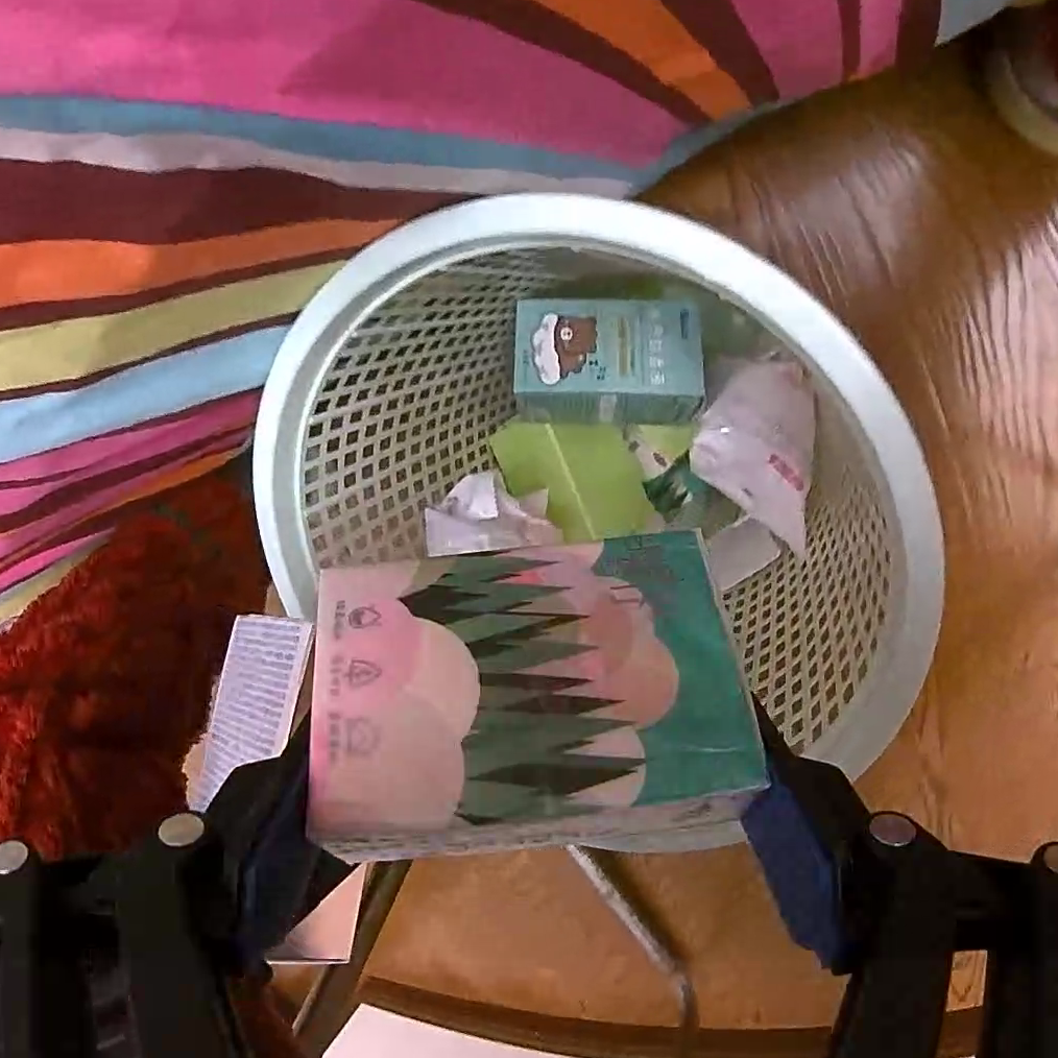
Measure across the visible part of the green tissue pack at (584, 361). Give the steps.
Physical size ~ 8.5 cm
Endpoints: (516, 360), (703, 363)
Size in pixels = sqrt((703 - 516)**2 + (363 - 360)**2) = 187 px
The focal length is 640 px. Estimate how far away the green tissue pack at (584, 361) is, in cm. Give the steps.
Depth = focal length * physical size / size in pixels = 640 * 8.5 / 187 = 29.1 cm
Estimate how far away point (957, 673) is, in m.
0.387
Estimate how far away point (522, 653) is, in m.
0.104
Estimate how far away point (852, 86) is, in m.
0.273
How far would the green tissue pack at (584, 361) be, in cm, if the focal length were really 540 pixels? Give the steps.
Depth = focal length * physical size / size in pixels = 540 * 8.5 / 187 = 24.5 cm
